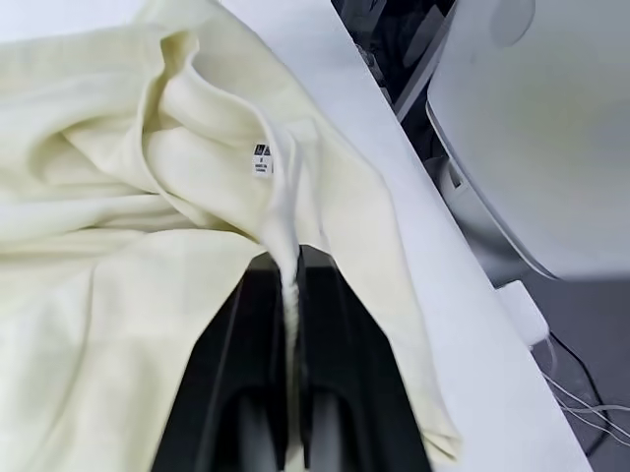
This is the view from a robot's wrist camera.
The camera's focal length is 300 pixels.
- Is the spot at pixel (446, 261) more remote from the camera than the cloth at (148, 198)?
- Yes.
